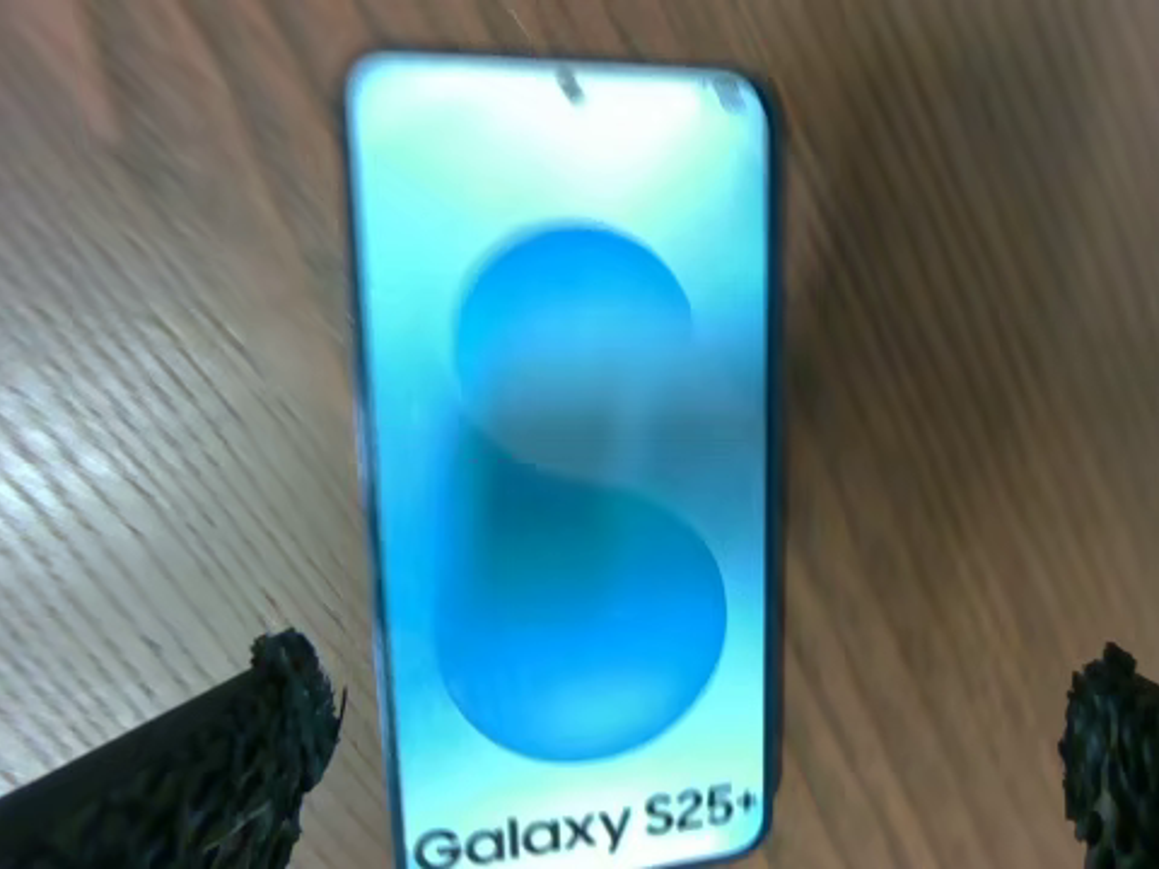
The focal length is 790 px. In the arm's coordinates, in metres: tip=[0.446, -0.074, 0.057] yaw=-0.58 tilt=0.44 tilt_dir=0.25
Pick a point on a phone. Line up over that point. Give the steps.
Phone: pixel (563, 179)
Where the gripper would land: (601, 575)
Gap right in the image ≈ -0.006 m
Gap up in the image ≈ 0.073 m
Image right, in the arm's axes = (cos(yaw), sin(yaw)) = (cos(-0.58), sin(-0.58)) = (0.836, -0.548)
Image up, in the arm's axes = (-sin(yaw), cos(yaw)) = (0.548, 0.836)
Move = gap right · image right + gap up · image up = -0.006 · (0.836, -0.548) + 0.073 · (0.548, 0.836) = (0.035, 0.064) m
Target = tip + move = (0.446, -0.074) + (0.035, 0.064) = (0.481, -0.010) m
Length of the move = √(0.035² + 0.064²) = 0.073 m
Lined up before the move (within 0.02 m)? 0.073 ≥ 0.02, so no
